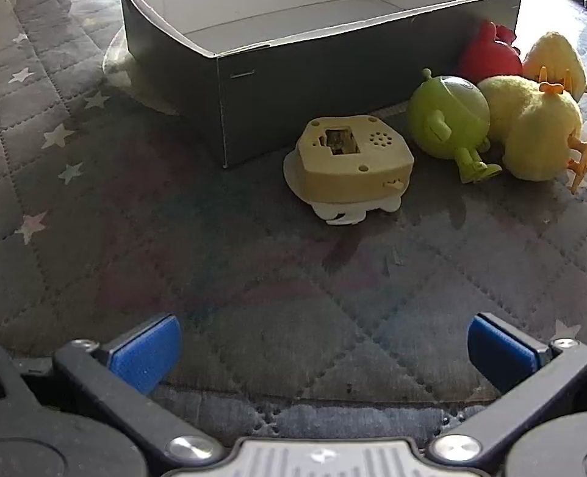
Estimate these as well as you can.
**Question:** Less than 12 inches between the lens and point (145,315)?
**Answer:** yes

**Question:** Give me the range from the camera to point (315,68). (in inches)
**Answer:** 9.1

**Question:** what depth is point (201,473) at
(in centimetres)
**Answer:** 5.5

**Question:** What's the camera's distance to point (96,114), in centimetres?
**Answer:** 28.8

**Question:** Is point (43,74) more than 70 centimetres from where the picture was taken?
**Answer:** no

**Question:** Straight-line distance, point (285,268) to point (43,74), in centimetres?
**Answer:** 28.6

